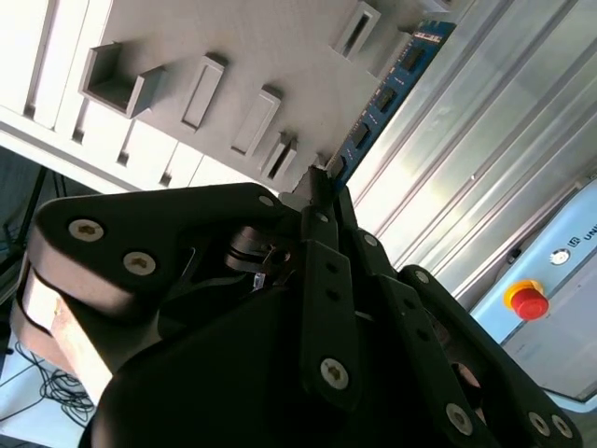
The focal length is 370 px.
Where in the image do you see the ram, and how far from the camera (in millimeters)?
(387, 89), 149 millimeters

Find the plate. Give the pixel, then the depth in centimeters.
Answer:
[234, 56], 27.3 centimeters

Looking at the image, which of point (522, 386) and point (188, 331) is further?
point (522, 386)

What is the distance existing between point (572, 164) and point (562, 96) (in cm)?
6.5

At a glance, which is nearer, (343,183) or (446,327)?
(446,327)

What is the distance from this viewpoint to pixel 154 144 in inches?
12.37

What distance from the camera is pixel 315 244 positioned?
0.336 feet

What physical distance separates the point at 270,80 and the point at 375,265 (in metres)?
0.208

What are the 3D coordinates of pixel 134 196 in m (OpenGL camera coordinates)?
(-0.040, 0.006, -0.091)

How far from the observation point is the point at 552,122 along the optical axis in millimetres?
304

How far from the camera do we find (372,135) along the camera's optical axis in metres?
0.148

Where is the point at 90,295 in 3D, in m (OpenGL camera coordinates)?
(-0.040, -0.014, -0.070)

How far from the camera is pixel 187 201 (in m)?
0.099

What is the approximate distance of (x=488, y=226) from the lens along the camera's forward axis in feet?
1.157

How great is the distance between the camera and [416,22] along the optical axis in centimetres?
26.1

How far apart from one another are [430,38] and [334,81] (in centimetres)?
15.2

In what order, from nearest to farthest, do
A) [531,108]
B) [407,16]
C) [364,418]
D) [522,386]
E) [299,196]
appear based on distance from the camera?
[364,418] → [522,386] → [299,196] → [407,16] → [531,108]

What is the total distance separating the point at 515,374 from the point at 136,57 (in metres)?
0.299

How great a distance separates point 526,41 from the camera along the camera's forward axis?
27.3 centimetres
